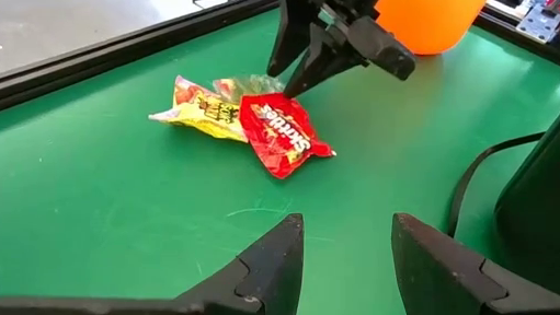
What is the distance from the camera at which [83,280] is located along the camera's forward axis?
209 millimetres

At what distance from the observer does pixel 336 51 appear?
0.300 meters

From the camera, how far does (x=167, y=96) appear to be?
33.1cm

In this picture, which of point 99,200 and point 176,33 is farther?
point 176,33

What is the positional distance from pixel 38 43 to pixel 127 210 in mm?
1864

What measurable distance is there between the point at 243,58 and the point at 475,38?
36.7 cm

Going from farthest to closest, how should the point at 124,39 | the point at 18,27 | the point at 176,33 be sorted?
1. the point at 18,27
2. the point at 176,33
3. the point at 124,39

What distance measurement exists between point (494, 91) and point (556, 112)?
0.079 meters

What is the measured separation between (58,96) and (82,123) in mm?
39

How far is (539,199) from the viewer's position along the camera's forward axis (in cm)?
21.4

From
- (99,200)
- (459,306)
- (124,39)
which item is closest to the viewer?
(459,306)

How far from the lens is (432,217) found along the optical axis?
277 millimetres

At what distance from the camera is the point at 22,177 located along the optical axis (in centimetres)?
25.1

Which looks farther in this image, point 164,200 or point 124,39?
point 124,39

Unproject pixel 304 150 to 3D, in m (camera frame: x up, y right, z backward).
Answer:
(0.006, 0.020, -0.290)

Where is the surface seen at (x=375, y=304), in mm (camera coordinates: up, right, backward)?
(-95, 61, -221)

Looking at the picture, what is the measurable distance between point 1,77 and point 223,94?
0.562ft

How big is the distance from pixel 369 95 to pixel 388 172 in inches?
4.31

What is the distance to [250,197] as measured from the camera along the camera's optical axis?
0.266 meters

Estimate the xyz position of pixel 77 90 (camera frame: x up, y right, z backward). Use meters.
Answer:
(0.058, -0.175, -0.320)

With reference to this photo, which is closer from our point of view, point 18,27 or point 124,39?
point 124,39

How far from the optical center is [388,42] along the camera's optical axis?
234 millimetres

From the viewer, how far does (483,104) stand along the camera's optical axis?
404mm
